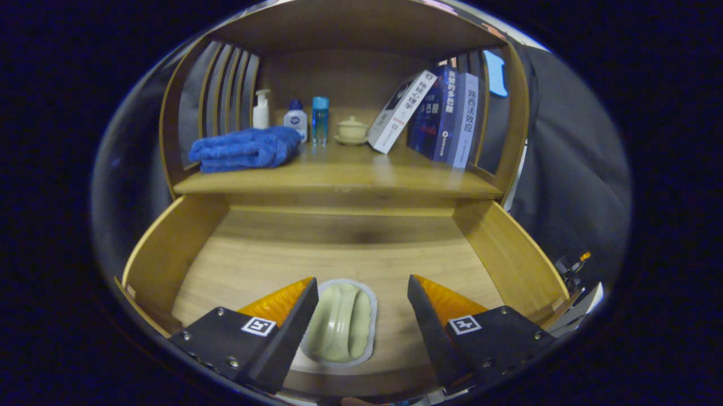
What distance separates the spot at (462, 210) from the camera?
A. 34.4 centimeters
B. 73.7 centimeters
A.
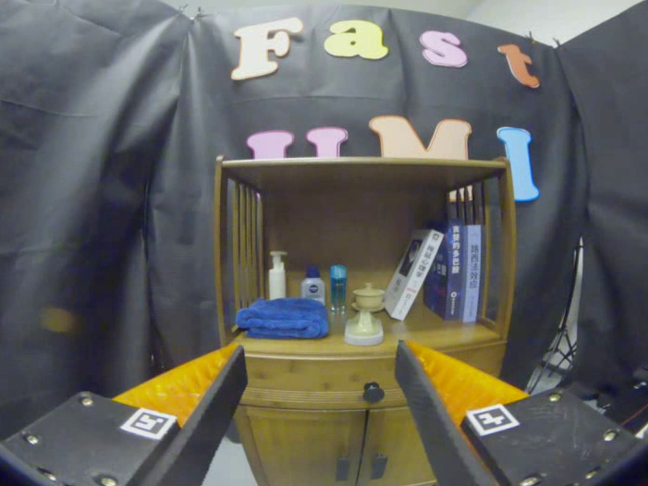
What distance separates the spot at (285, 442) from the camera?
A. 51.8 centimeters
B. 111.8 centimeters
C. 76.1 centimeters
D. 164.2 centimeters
A.
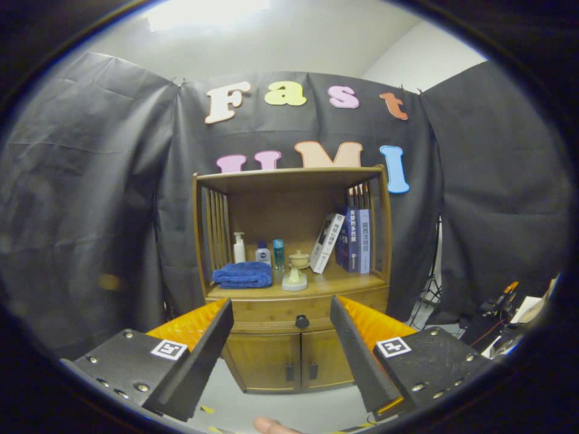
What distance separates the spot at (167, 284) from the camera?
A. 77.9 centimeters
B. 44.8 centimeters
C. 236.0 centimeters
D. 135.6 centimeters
A.
